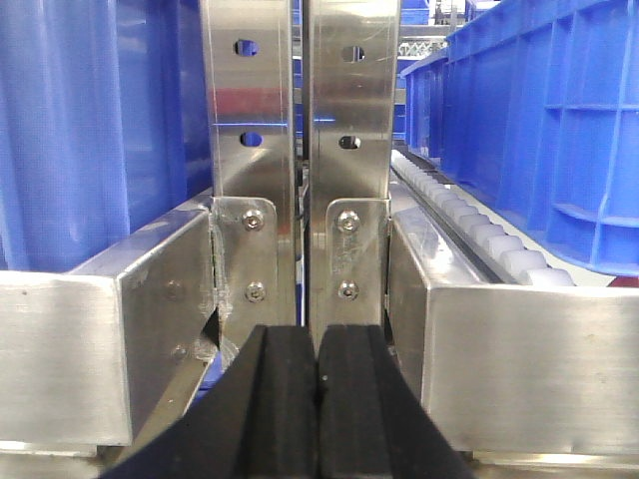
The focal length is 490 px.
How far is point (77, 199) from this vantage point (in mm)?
227

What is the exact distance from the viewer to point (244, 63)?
0.875ft

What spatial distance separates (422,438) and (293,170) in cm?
20.5

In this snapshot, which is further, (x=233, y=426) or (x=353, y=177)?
(x=353, y=177)

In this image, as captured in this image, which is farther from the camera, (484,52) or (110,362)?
(484,52)

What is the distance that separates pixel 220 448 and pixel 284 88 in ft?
0.745

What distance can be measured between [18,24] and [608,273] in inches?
12.23

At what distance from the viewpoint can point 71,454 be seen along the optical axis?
198 mm

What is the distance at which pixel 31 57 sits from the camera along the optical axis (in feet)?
0.669

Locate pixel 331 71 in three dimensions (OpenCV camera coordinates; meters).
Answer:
(0.012, -0.078, 0.263)

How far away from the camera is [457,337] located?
0.186 metres

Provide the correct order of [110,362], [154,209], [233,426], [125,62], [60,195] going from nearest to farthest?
[233,426], [110,362], [60,195], [125,62], [154,209]

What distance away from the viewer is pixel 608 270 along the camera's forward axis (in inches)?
10.31

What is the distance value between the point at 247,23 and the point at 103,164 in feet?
0.341

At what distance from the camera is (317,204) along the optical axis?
0.879 ft

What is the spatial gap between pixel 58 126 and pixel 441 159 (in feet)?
1.835

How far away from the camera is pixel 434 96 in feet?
2.426

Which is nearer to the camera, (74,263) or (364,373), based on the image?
(364,373)

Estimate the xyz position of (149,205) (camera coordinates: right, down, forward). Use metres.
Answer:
(-0.096, -0.007, 0.299)

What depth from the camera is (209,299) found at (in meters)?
0.325

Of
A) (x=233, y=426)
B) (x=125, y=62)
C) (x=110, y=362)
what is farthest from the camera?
(x=125, y=62)

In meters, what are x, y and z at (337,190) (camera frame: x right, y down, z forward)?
(0.016, -0.015, 0.272)

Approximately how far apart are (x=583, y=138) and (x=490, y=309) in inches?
4.89
